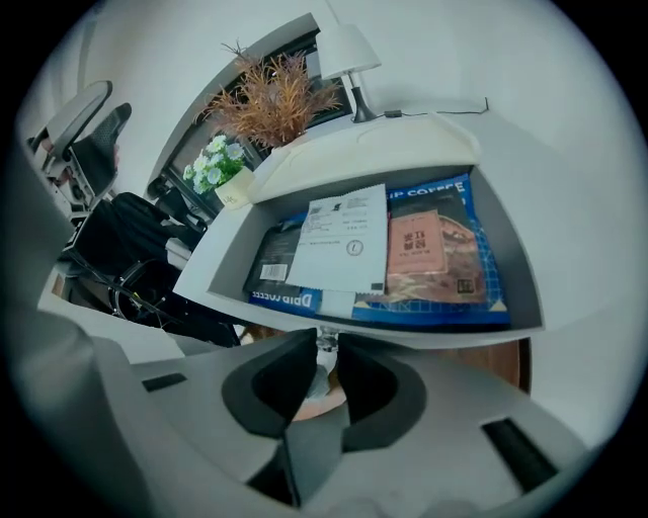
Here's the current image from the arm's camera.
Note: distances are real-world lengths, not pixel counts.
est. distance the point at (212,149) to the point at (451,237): 16.8 in.
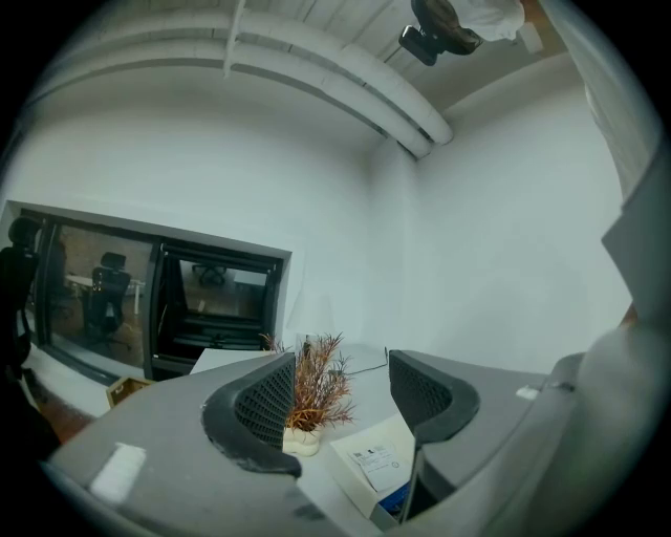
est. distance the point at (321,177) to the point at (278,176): 13.0 in.
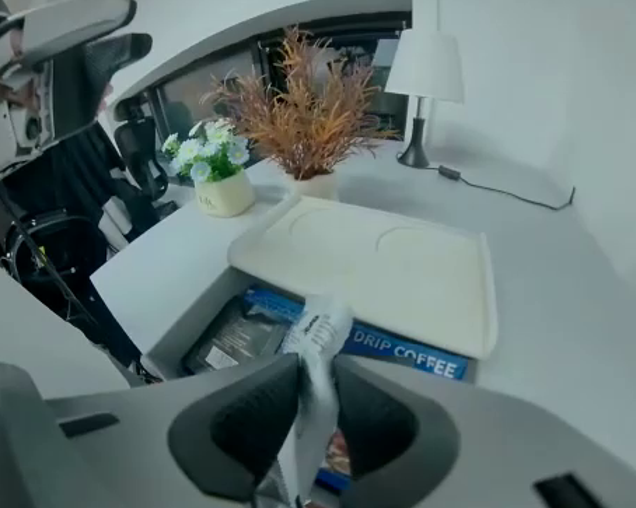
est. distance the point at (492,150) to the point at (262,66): 52.3 in.
